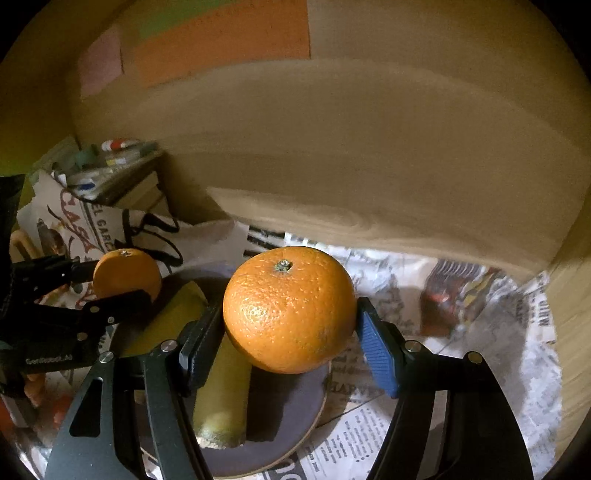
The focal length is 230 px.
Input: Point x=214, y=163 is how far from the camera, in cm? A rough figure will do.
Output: 22 centimetres.
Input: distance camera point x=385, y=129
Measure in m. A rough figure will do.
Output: 0.15 metres.
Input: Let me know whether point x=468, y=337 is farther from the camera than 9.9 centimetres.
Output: Yes.
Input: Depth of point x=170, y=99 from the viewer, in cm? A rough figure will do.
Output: 18 centimetres.
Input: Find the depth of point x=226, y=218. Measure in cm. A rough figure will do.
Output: 27 centimetres.
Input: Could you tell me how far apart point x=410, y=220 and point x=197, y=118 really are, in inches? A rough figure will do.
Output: 9 inches.
